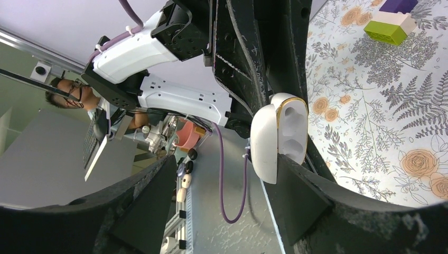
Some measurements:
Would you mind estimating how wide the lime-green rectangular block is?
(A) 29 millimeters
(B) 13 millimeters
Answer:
(A) 29 millimeters
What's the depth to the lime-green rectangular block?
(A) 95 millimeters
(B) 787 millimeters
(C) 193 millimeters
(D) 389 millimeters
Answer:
(D) 389 millimeters
